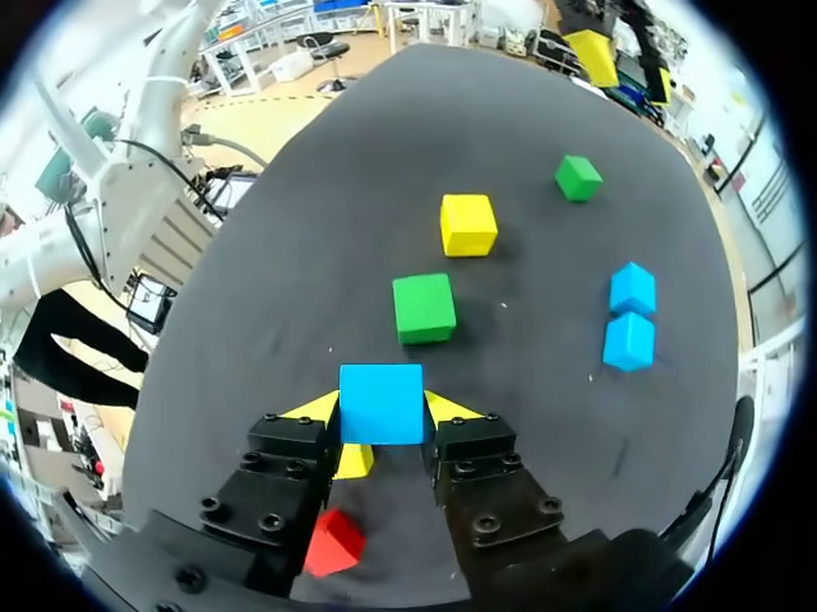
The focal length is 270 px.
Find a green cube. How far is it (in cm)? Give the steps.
Position in the image: (424, 300)
Endpoints: (396, 311), (453, 306)
Span in pixels = √((453 - 396)² + (311 - 306)²) = 57 px
Real span ≈ 2.9 cm
Distance from the camera = focal length × real span / span in pixels = 270 × 2.9 / 57 = 13.7 cm
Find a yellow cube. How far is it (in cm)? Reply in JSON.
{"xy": [469, 228], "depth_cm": 15.1}
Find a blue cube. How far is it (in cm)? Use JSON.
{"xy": [381, 395], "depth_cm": 9.1}
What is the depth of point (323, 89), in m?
1.746
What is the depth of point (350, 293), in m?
0.173
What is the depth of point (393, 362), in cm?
15.5
